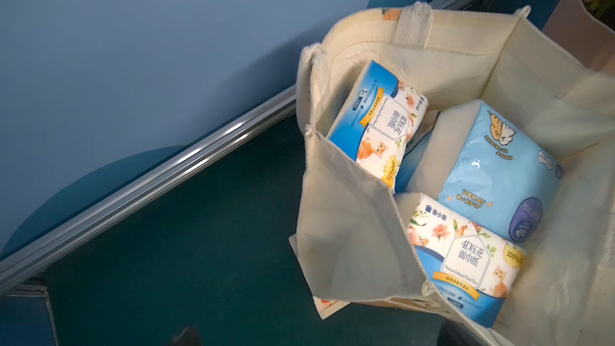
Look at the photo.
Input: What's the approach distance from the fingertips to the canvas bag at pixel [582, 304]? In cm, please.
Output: 6.7 cm
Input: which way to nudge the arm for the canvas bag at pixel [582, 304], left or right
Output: right
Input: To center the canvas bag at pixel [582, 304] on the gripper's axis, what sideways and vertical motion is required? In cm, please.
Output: right 21.0 cm; down 7.7 cm
